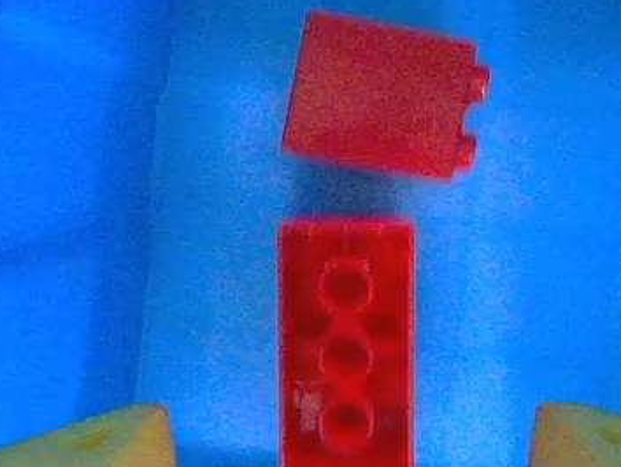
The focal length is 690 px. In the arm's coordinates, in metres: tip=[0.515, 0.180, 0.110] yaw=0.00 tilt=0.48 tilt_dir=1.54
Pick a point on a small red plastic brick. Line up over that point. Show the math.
Small red plastic brick: at (344, 265)
Going straight down, the gripper lands at: (346, 337)
Gap right in the image ≈ -0.001 m
Gap up in the image ≈ 0.017 m
Image right, in the arm's axes = (cos(yaw), sin(yaw)) = (cos(0.00), sin(0.00)) = (1.000, 0.000)
Image up, in the arm's axes = (-sin(yaw), cos(yaw)) = (0.000, 1.000)
Move = gap right × image right + gap up × image up = -0.001 × (1.000, 0.000) + 0.017 × (0.000, 1.000) = (-0.001, 0.017) m
Goal = tip + move = (0.515, 0.180) + (-0.001, 0.017) = (0.514, 0.197) m
Length of the move = √((-0.001)² + 0.017²) = 0.017 m
Lined up to begin with (within 0.02 m)? 0.017 < 0.02, so yes
